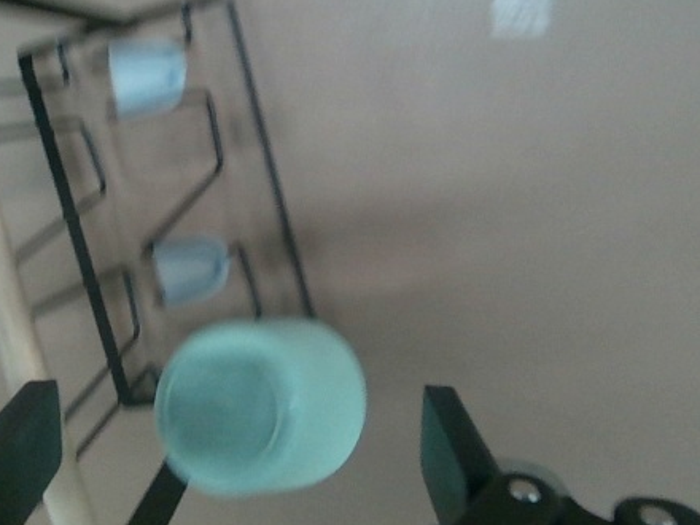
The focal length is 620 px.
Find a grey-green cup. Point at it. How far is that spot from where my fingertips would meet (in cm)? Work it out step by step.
Where the fingertips would meet: pixel (246, 398), depth ≈ 16.4 cm
Grey-green cup: pixel (260, 404), depth ≈ 23.2 cm
Ahead = object depth - fingertip depth = 23.2 - 16.4 = 6.8 cm
Right of the fingertips ≈ 0.1 cm
Down from the fingertips ≈ 2.7 cm
Distance = sqrt(ahead^2 + right^2 + down^2) = sqrt(6.8^2 + 0.1^2 + 2.7^2) = 7.3 cm
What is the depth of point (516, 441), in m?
0.36
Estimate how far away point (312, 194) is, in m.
0.35
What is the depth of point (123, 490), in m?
0.40
